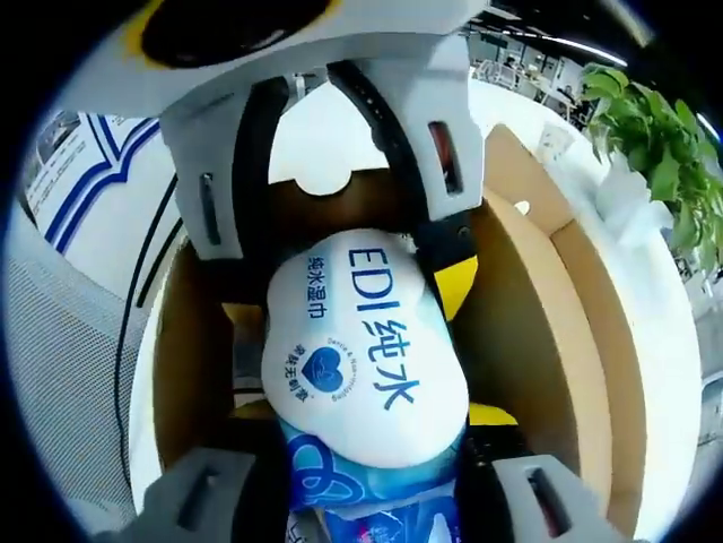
distance from camera to point (x=446, y=358), in cm? Roughly is fine. -> Around 8 centimetres
What's the distance between point (x=482, y=220) and point (x=513, y=391), in cm? Roughly is fine. -> Around 9 centimetres
Estimate how far point (x=482, y=360) lies from point (x=345, y=213) in the physical scene. (Unit: cm) Roughly is fine. -> Around 11 centimetres
Roughly how far is point (x=489, y=354) from point (x=446, y=358) in the actual scene, in cm? Roughly is fine. -> Around 5 centimetres
Tell me how far into the scene point (x=482, y=360) sits, measured from the camera. (Unit: cm) Roughly is fine. -> Around 12 centimetres
Depth to point (x=513, y=391), please. (Unit: cm) Roughly is fine. -> Around 9 centimetres
Judge whether point (x=489, y=354) lies more than 5.9 centimetres away from the camera. Return a boolean. -> True
